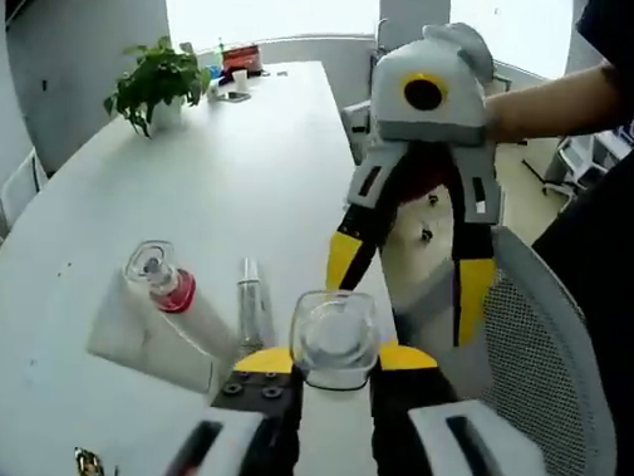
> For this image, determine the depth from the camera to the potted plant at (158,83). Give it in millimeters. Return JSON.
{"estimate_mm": 601}
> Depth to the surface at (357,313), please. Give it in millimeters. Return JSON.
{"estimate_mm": 84}
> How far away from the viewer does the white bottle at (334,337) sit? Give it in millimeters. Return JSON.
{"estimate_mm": 78}
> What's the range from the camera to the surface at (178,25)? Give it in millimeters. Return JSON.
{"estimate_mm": 1492}
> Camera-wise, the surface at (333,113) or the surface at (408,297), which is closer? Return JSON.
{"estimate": "surface at (408,297)"}
